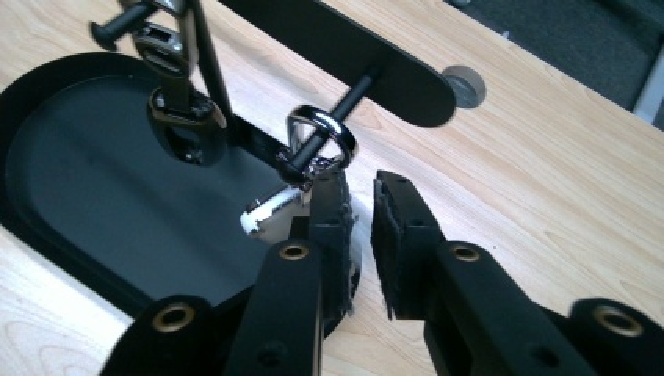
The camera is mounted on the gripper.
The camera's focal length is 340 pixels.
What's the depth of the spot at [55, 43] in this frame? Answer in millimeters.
approximately 296 mm
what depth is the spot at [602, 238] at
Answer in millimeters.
approximately 305 mm
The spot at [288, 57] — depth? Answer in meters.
approximately 0.322 m
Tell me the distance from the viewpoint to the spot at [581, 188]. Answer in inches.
approximately 12.5 in
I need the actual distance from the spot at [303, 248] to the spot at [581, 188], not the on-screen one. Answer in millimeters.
approximately 345 mm
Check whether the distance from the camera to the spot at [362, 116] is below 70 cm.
yes
